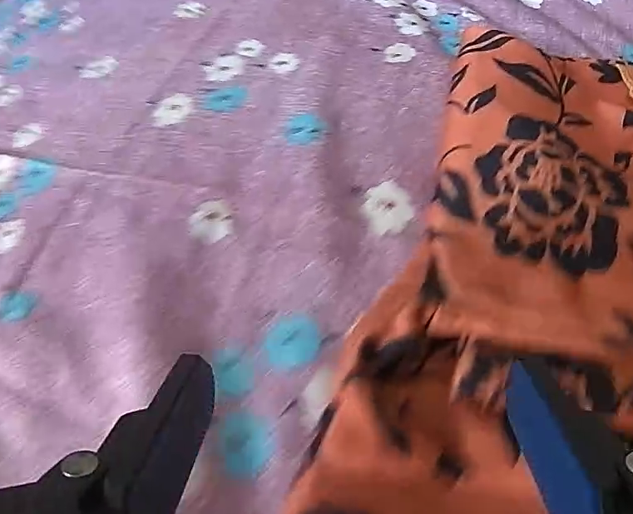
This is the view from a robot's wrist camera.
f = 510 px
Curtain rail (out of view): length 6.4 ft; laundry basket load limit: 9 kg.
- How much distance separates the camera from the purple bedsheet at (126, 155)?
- 0.243 m.
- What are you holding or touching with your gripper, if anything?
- The orange fabric lies between and under my open jaws, but I can't tell for sure whether they are touching it.
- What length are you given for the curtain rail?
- The curtain rail's length is given as 6.4 ft.
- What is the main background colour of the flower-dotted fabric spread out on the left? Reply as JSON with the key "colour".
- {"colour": "light purple"}
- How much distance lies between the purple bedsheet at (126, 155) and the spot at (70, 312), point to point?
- 0.091 m.
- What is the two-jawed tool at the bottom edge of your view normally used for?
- Gripping and picking things up
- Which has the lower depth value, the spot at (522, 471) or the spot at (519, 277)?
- The spot at (522, 471).
